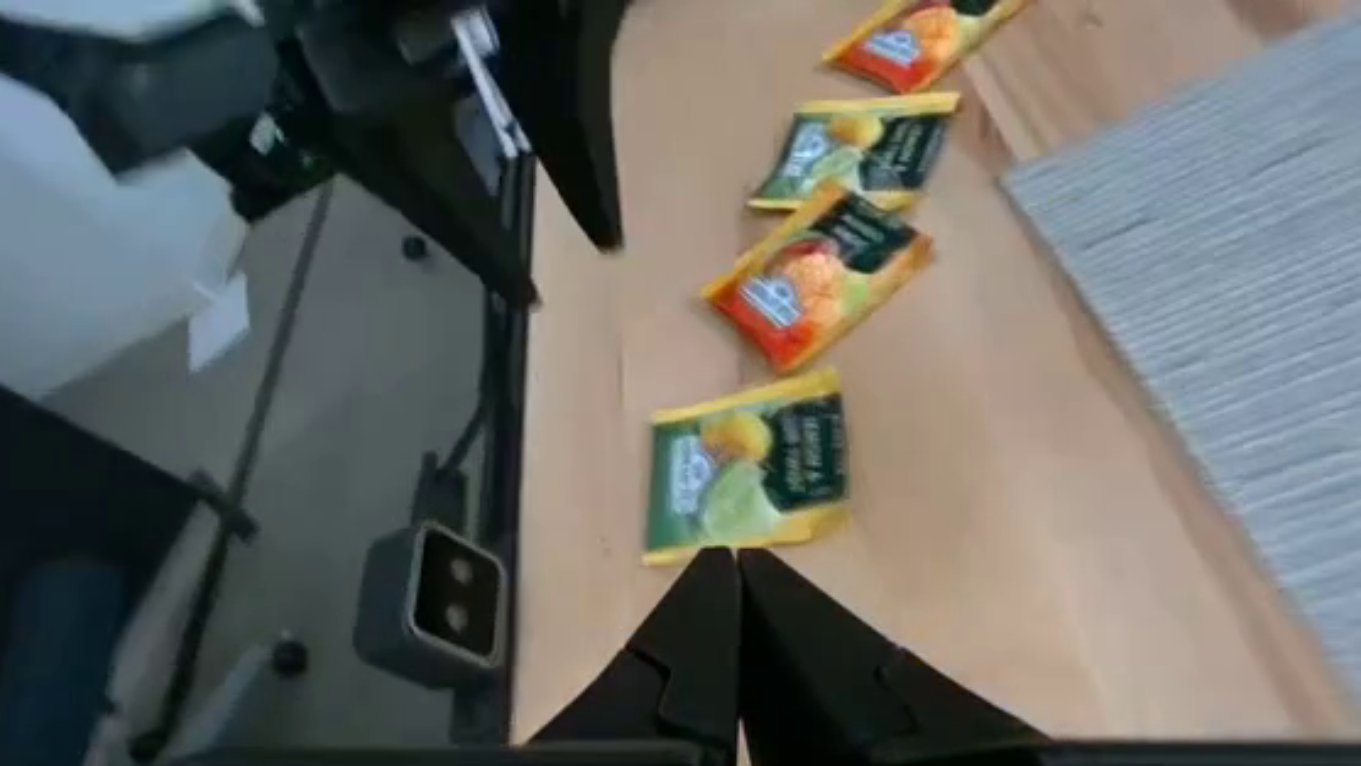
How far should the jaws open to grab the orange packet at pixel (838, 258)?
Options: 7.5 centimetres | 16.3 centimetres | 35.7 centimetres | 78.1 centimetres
7.5 centimetres
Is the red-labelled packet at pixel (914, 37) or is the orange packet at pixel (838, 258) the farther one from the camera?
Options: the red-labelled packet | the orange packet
the red-labelled packet
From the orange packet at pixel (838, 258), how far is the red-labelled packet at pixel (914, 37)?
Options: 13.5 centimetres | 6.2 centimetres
13.5 centimetres
